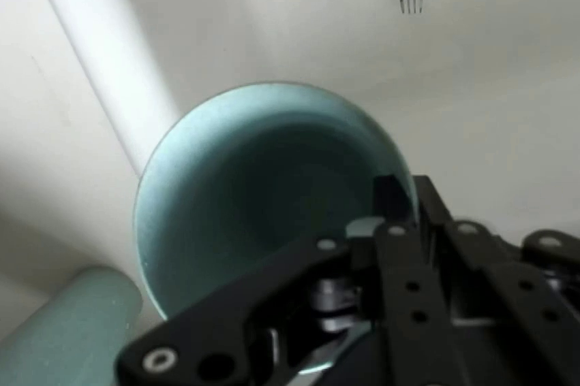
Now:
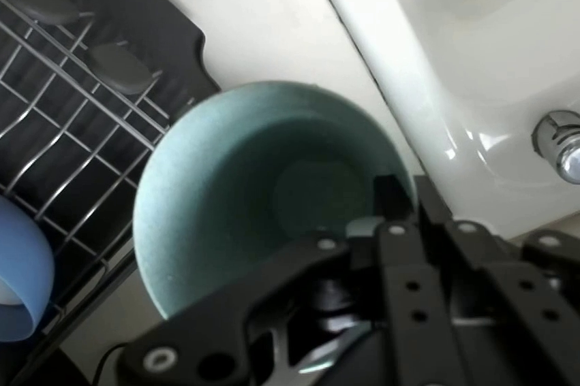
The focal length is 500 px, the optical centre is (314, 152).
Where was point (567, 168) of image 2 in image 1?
hidden
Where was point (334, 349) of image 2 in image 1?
moved
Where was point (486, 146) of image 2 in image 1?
hidden
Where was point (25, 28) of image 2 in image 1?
out of view
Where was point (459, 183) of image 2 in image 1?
hidden
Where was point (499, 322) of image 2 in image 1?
on the gripper
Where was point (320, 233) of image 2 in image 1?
on the gripper
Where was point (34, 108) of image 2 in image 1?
out of view
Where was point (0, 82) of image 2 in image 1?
out of view
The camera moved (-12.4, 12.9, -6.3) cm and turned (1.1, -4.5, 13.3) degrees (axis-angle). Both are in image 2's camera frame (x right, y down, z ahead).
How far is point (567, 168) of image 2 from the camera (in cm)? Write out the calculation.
Same point in image 1: hidden, so can't triangulate
Depth by eye ≈ 38.0 cm
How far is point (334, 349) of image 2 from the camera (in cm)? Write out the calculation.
Same point in image 1: it moved, so can't triangulate
Depth by eye ≈ 12.0 cm
